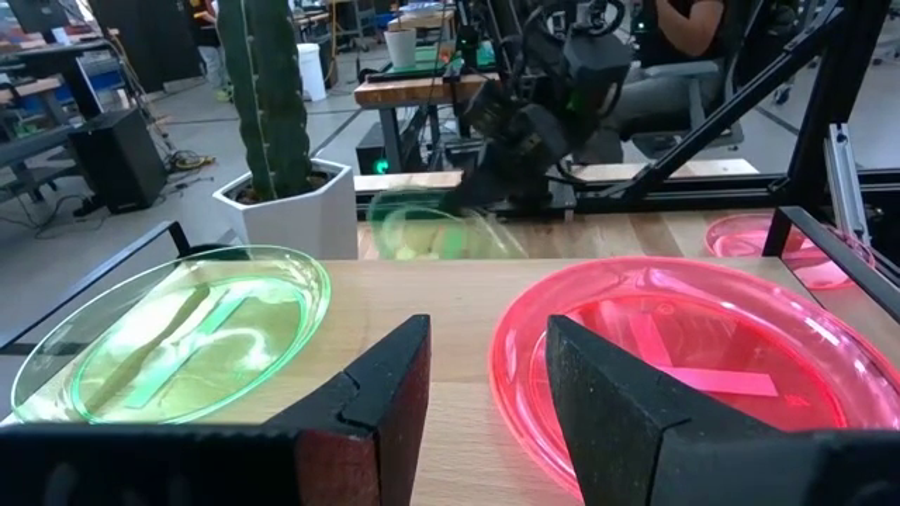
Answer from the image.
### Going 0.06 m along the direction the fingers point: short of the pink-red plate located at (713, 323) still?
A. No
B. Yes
B

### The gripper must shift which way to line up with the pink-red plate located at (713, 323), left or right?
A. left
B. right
B

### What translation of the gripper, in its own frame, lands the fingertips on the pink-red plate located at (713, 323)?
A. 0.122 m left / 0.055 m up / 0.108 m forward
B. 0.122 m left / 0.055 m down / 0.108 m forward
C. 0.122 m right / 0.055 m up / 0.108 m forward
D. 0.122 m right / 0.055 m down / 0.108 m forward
D

